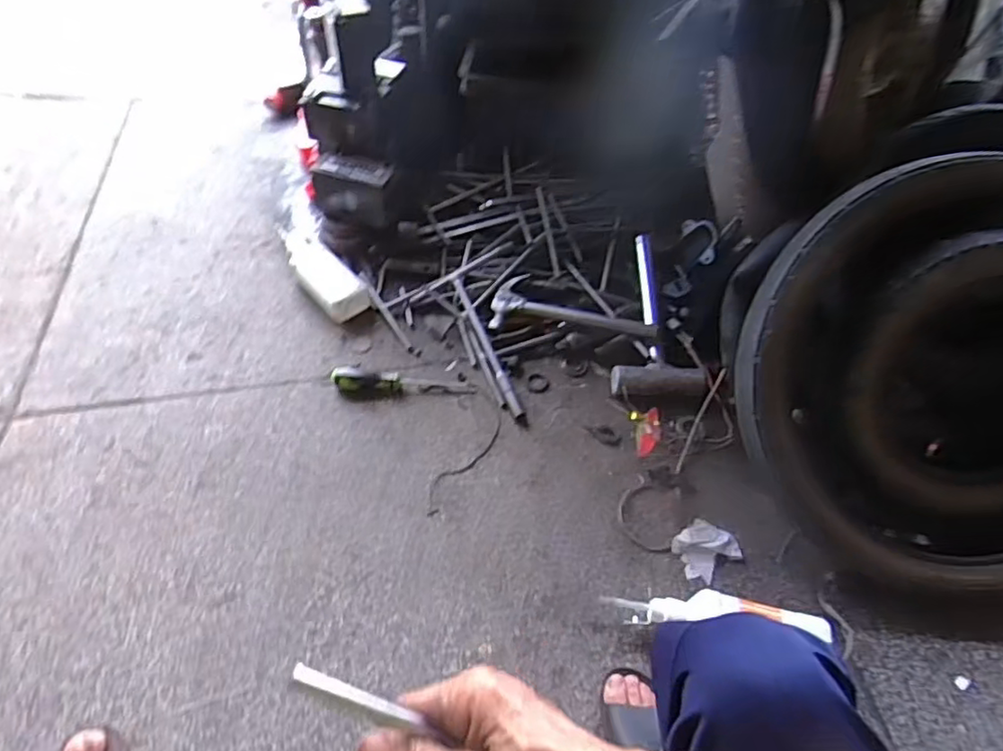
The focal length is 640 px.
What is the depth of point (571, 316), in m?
1.119
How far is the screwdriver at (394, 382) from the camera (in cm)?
104.2
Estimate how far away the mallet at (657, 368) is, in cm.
113.3
